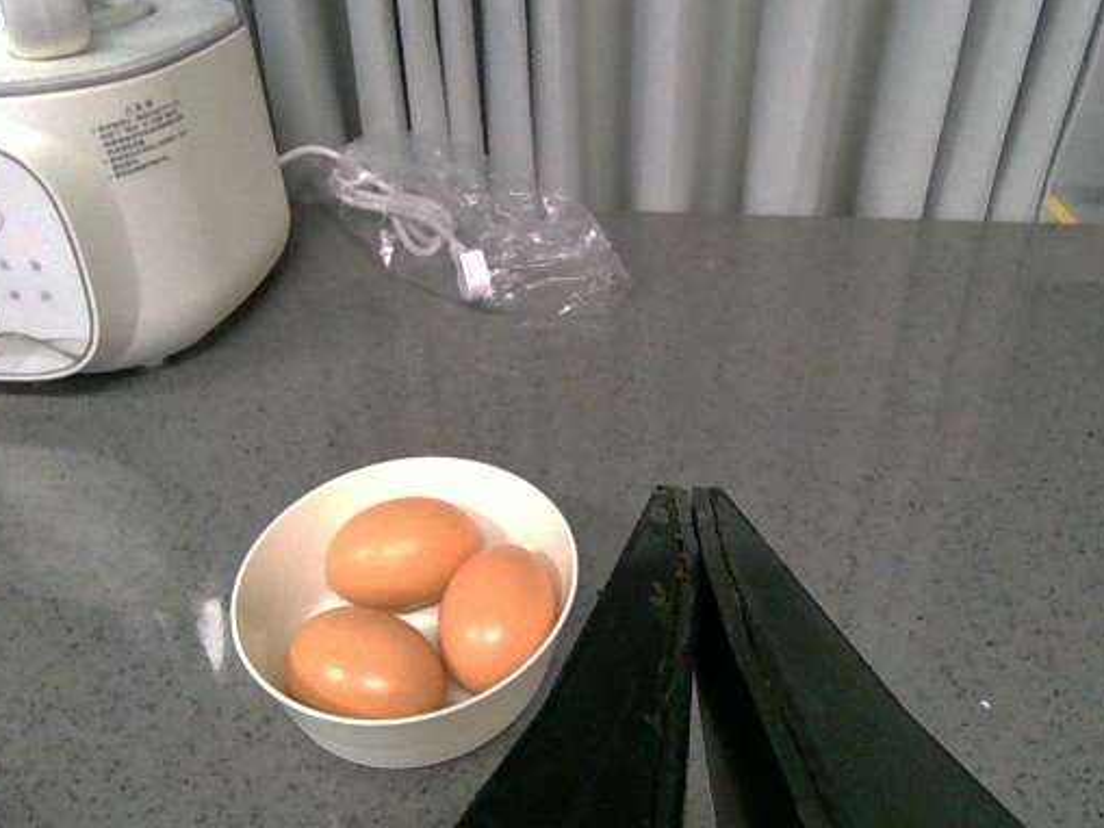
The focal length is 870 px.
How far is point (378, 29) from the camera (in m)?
0.612
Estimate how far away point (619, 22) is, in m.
0.639
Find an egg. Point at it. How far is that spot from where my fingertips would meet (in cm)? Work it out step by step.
Where the fingertips would meet: pixel (665, 512), depth ≈ 10.0 cm
Egg: pixel (497, 612), depth ≈ 29.1 cm
Ahead = object depth − fingertip depth = 29.1 − 10.0 = 19.1 cm
Right of the fingertips ≈ -4.1 cm
Down from the fingertips ≈ 7.7 cm
Distance = √(ahead² + right² + down²) = √(19.1² + (-4.1)² + 7.7²) = 21.0 cm
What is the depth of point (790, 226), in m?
0.660
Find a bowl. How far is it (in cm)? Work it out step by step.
Location: (280, 590)
Opposite edges: (293, 720), (530, 484)
Span in the image = √((530 − 293)² + (720 − 484)²) = 334 px
Physical span ≈ 11.8 cm
Distance from the camera = focal length × physical span ÷ span in the image = 870 × 11.8 ÷ 334 = 30.7 cm
